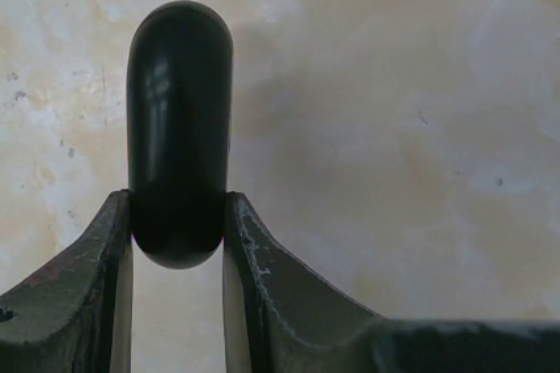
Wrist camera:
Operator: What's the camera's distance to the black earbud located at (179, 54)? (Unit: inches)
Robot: ~4.8 in
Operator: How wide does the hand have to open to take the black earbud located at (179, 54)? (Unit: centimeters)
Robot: ~2.3 cm
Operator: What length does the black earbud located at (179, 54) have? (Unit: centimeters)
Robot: ~6.1 cm
